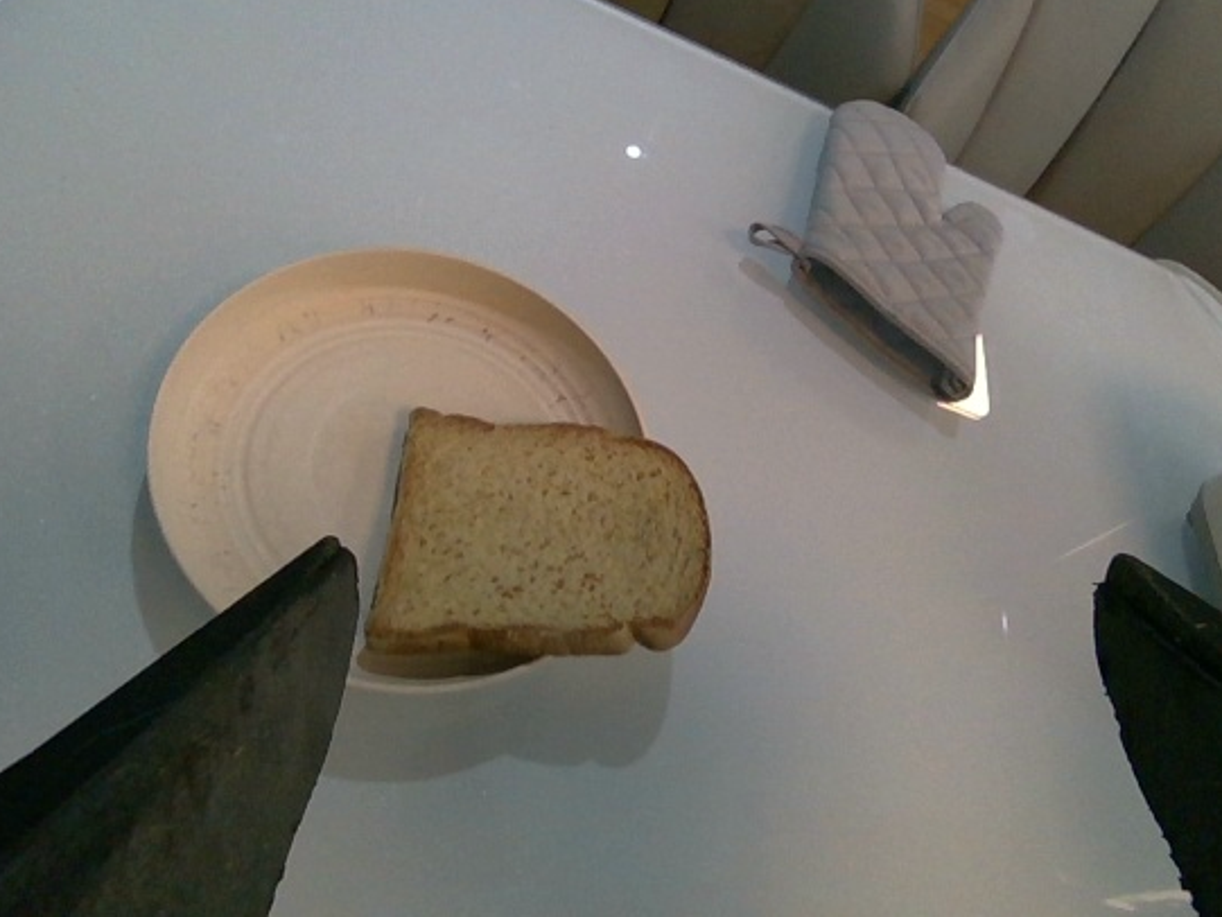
The bread @ 540,538 is roughly 13 cm across.
From where the picture was taken, the bread @ 540,538 is about 38 cm away.
